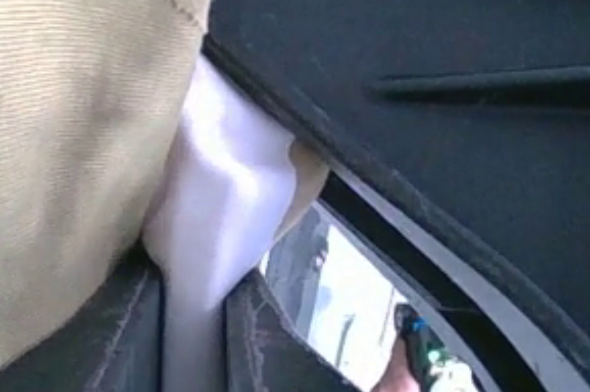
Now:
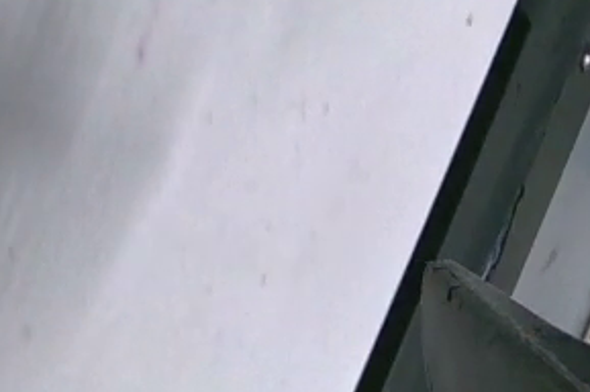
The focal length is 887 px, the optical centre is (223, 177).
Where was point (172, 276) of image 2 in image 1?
out of view
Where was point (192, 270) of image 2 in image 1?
out of view
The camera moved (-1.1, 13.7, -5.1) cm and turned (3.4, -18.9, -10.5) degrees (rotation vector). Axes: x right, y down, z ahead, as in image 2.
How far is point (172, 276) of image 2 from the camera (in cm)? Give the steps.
Match in image 1: out of view, so can't triangulate
Depth by eye ~ 21.3 cm
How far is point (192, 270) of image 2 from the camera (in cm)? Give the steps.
Match in image 1: out of view, so can't triangulate
Depth by eye ~ 22.0 cm
